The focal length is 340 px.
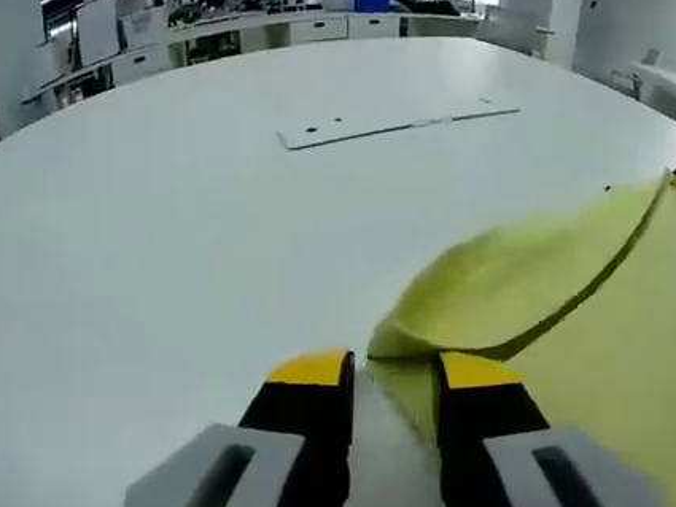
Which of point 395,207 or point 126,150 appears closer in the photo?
point 395,207

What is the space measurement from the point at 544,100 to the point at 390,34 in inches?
80.87

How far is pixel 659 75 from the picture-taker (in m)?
1.067

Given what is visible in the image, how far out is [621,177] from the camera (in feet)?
0.747

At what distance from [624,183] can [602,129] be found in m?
0.159

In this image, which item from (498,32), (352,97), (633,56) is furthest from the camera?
(633,56)

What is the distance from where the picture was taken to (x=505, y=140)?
0.282m

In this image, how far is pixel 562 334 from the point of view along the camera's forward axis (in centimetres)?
12.7

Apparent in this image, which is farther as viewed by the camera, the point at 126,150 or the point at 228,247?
the point at 126,150

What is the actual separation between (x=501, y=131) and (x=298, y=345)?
0.295m

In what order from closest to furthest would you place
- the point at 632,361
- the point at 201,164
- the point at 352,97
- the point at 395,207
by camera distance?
the point at 632,361, the point at 395,207, the point at 201,164, the point at 352,97

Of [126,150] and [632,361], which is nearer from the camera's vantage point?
[632,361]

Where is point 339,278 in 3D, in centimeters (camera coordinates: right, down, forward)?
(0.1, 1.3, 17.2)

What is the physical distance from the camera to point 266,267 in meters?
0.180

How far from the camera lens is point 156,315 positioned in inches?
6.21

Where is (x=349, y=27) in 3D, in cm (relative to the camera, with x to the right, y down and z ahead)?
(2.5, -147.2, 185.5)

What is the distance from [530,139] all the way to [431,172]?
142 millimetres

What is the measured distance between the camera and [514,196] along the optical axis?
0.702 ft

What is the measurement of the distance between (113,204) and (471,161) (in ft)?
1.007

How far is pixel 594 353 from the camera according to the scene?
116mm

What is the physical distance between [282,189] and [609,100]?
0.617 meters

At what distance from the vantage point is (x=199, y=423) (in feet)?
0.383

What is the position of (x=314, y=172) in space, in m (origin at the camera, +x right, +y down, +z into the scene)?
(-0.019, -0.061, 0.251)
